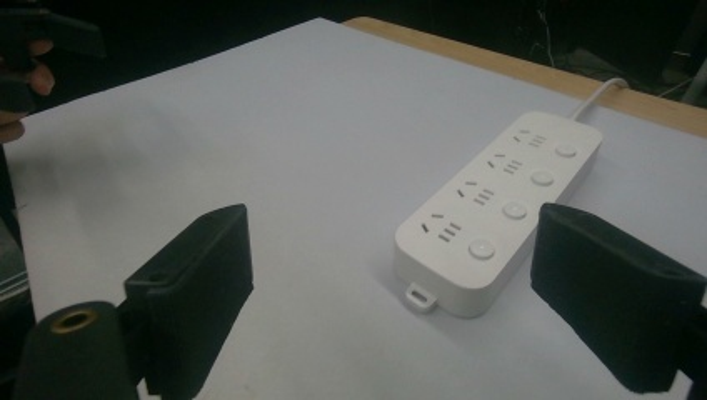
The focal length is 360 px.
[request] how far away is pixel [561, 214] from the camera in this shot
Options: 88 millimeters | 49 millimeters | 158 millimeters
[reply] 88 millimeters
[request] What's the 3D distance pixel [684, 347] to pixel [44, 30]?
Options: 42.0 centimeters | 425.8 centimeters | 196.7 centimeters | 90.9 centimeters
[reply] 42.0 centimeters
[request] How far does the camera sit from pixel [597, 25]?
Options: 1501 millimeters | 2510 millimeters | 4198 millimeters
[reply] 1501 millimeters
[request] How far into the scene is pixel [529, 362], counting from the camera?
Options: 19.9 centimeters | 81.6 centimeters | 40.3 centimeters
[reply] 19.9 centimeters
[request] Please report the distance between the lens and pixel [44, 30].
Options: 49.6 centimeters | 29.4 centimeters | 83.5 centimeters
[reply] 29.4 centimeters
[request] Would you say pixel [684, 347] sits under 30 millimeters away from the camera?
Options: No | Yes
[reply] No
